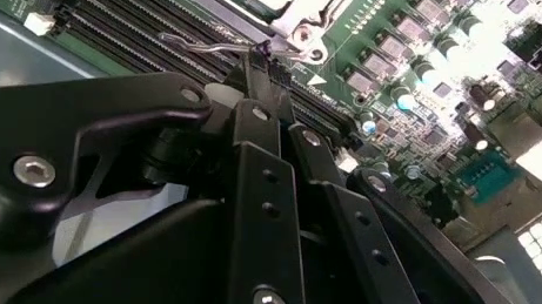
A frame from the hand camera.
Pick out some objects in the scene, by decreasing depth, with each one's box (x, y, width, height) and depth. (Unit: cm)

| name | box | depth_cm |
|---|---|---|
| cylindrical capacitor | [404, 164, 18, 17] | 23.5 |
| cylindrical capacitor | [462, 122, 27, 29] | 22.0 |
| cylindrical capacitor | [359, 112, 17, 24] | 21.5 |
| cylindrical capacitor | [390, 86, 27, 24] | 20.8 |
| cylindrical capacitor | [468, 85, 28, 27] | 20.7 |
| cylindrical capacitor | [414, 61, 26, 22] | 20.1 |
| cylindrical capacitor | [437, 38, 26, 25] | 19.5 |
| cylindrical capacitor | [459, 15, 29, 26] | 19.0 |

